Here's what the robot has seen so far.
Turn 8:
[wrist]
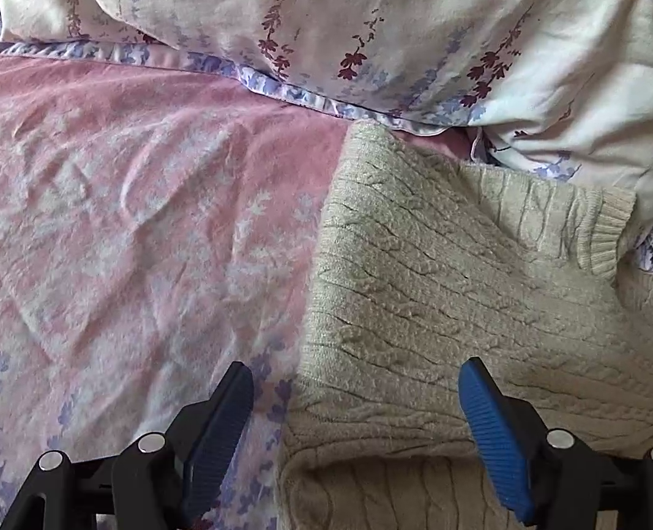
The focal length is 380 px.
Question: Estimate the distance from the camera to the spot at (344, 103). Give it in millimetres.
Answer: approximately 199 mm

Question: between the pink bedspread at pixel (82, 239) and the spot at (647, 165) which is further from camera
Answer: the spot at (647, 165)

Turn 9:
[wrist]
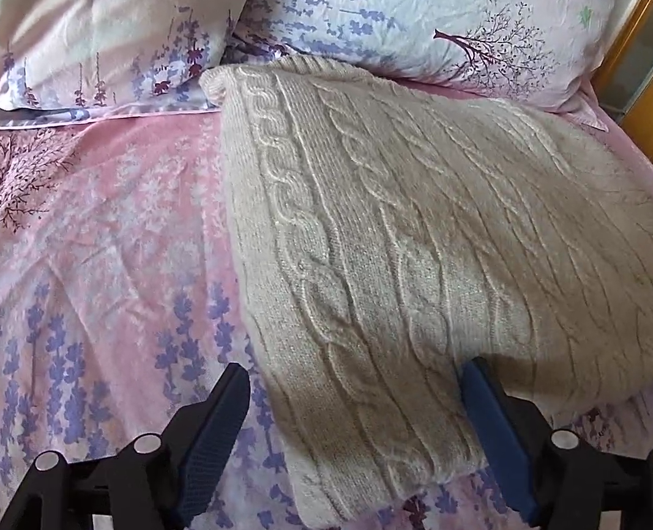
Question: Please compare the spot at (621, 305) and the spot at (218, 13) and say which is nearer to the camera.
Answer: the spot at (621, 305)

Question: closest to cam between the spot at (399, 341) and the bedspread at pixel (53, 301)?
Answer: the spot at (399, 341)

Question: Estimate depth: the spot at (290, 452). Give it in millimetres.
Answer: approximately 95 mm

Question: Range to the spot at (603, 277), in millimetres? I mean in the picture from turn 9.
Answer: approximately 135 mm

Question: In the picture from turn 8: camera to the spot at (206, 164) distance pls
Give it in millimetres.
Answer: approximately 161 mm

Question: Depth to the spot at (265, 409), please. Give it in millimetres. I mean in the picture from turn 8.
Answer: approximately 126 mm

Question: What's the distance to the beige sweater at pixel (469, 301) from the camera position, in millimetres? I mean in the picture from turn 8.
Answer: approximately 163 mm

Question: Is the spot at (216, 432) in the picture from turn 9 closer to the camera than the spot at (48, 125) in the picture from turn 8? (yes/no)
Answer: yes

